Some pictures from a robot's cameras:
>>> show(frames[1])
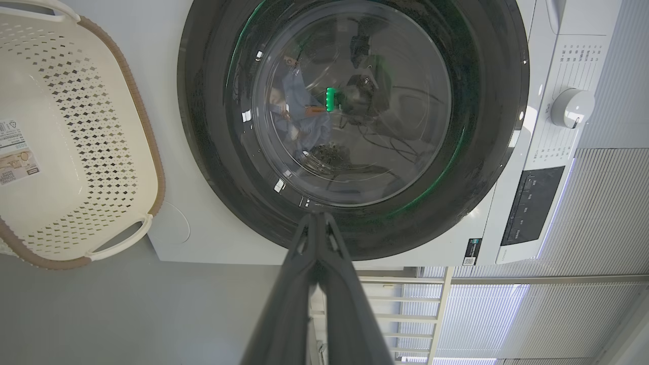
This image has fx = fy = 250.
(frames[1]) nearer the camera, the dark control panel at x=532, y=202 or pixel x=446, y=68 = pixel x=446, y=68
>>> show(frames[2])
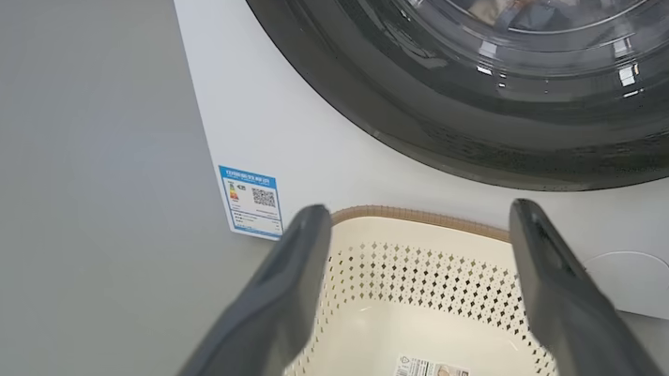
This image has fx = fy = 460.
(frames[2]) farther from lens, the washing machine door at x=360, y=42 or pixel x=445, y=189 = pixel x=445, y=189
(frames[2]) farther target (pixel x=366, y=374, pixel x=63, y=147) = pixel x=63, y=147
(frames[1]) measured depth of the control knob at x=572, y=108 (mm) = 315
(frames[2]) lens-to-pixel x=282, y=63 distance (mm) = 406
